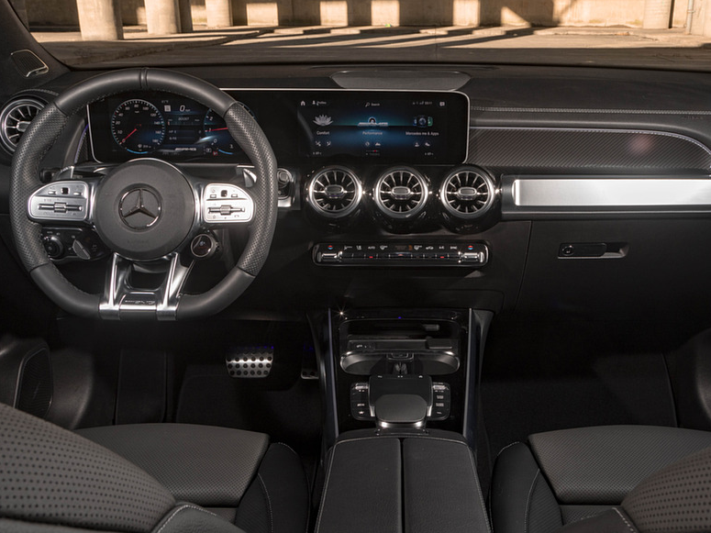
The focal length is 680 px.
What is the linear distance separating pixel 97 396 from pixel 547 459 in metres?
1.79

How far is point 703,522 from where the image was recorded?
1.81 feet

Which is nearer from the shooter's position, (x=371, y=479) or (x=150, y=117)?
(x=371, y=479)

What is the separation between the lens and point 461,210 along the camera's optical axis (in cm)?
210

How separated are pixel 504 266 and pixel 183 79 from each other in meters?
1.24

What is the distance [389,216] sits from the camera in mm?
2091

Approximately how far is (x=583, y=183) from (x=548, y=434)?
2.60 feet

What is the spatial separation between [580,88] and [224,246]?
4.29 feet

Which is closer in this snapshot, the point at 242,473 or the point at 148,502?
the point at 148,502

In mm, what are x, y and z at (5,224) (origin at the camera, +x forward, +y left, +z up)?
(2326, 1172, 142)

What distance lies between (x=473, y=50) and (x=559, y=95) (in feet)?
1.86

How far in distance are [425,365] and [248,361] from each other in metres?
0.85

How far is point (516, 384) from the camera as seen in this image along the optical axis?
285cm

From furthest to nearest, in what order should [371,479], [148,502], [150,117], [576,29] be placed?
[576,29], [150,117], [371,479], [148,502]

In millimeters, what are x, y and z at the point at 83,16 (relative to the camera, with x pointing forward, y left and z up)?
(2790, 1101, 1018)

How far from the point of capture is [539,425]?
9.04 ft

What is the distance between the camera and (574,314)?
8.28 ft

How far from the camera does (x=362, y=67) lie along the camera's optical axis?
248cm

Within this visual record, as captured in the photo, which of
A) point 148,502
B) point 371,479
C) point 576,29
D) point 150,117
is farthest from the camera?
point 576,29

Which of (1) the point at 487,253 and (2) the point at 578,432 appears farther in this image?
(1) the point at 487,253

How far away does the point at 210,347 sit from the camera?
114 inches

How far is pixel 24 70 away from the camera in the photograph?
7.90 feet

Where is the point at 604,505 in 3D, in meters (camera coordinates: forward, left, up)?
(1.65, -0.61, -0.58)
